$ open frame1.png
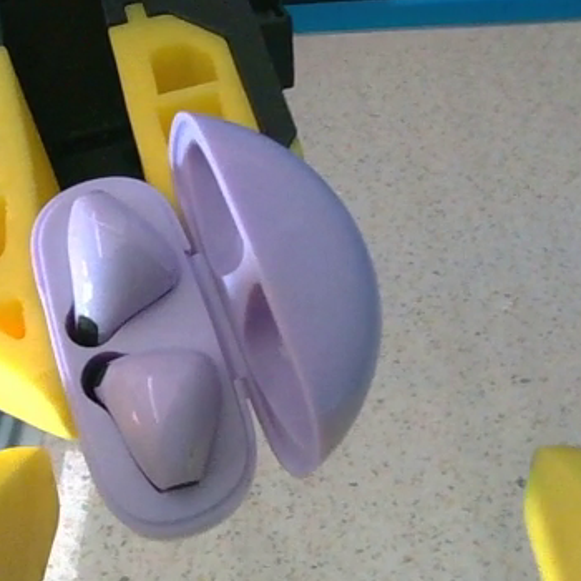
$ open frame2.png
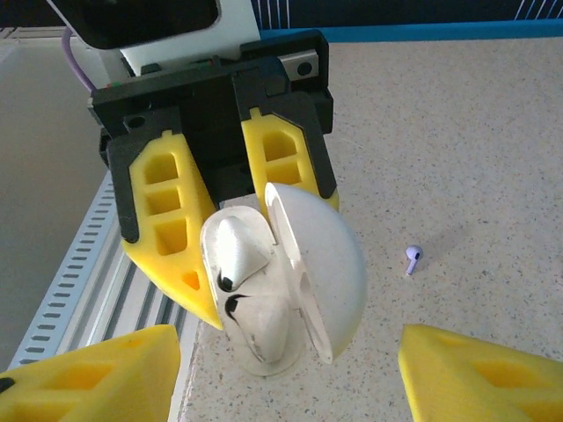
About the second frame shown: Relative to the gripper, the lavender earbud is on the right.
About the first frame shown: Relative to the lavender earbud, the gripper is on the right.
